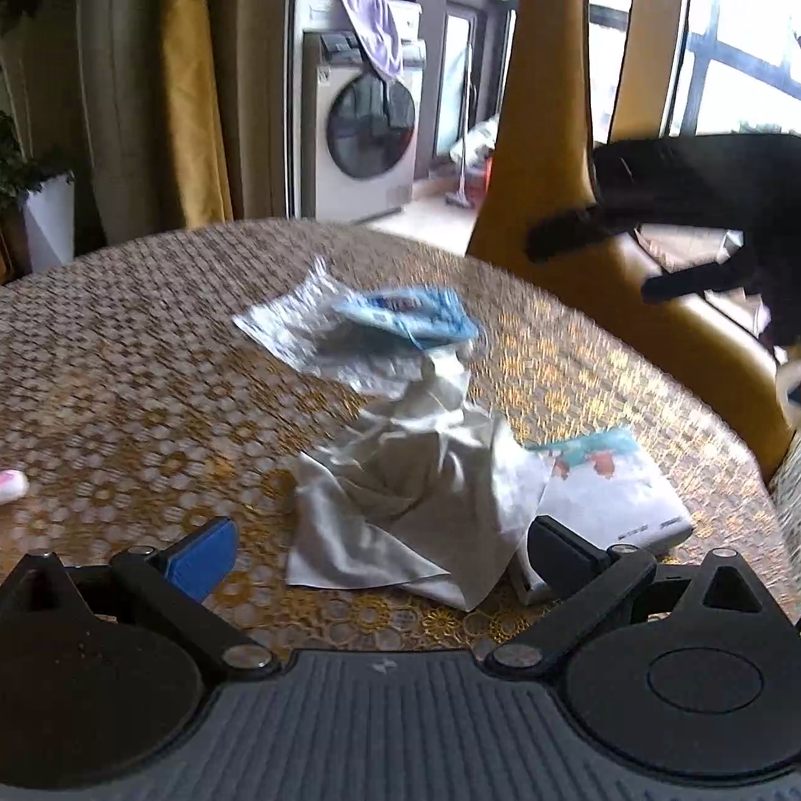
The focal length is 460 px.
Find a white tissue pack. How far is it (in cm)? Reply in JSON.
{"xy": [609, 493], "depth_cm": 22.7}
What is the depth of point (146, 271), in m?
0.43
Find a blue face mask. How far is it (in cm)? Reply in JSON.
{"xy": [400, 314], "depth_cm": 36.5}
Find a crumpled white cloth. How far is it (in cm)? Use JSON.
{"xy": [412, 493], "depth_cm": 23.1}
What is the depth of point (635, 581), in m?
0.07
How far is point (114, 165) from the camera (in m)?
1.19
